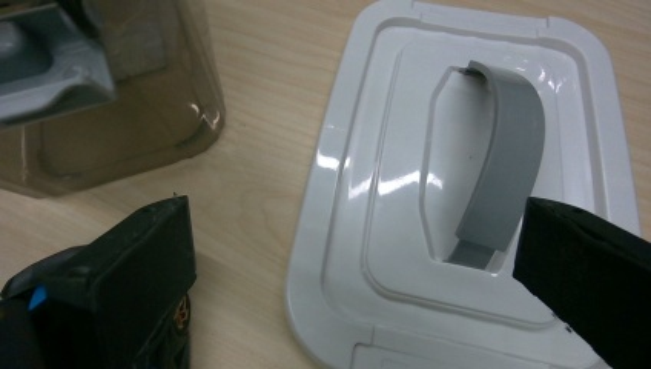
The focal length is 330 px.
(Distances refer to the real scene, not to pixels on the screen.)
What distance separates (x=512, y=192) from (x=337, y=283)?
0.304 feet

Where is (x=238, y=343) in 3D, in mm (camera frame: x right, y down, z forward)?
(-42, 77, 160)

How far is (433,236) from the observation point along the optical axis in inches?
6.98

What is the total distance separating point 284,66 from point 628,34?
24.1cm

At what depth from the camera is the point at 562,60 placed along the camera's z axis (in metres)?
0.222

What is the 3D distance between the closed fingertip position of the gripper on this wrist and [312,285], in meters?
0.073

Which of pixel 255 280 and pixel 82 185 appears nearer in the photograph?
pixel 255 280

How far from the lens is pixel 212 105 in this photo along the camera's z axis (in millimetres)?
206

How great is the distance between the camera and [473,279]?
168 mm

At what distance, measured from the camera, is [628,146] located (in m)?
0.198

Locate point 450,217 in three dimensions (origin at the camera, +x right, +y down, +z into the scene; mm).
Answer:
(68, 18, 180)

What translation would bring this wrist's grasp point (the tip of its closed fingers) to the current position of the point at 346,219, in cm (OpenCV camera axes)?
(0.3, 1.2, 6.8)

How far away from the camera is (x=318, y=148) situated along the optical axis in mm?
192

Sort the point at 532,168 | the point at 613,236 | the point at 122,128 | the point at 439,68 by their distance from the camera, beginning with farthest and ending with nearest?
the point at 439,68 > the point at 122,128 > the point at 532,168 > the point at 613,236

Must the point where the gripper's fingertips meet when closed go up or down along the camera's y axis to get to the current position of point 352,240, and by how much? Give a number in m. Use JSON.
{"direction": "down", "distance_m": 0.023}

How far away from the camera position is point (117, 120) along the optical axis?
16.1 centimetres

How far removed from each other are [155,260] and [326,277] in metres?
0.114

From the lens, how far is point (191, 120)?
7.56 inches

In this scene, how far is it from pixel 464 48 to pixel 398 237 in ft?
0.460

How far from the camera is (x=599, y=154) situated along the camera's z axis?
190 mm

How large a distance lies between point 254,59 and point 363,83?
0.262 feet

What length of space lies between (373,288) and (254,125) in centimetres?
12.0

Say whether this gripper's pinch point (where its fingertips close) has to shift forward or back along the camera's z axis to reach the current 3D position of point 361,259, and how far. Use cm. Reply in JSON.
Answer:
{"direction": "forward", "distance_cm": 6.2}

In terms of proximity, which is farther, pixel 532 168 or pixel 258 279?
pixel 258 279

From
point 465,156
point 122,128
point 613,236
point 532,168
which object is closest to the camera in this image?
point 613,236

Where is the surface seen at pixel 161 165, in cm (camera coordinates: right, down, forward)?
(-9.7, -1.1, 19.9)

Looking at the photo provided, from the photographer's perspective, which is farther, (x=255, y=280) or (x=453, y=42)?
(x=453, y=42)
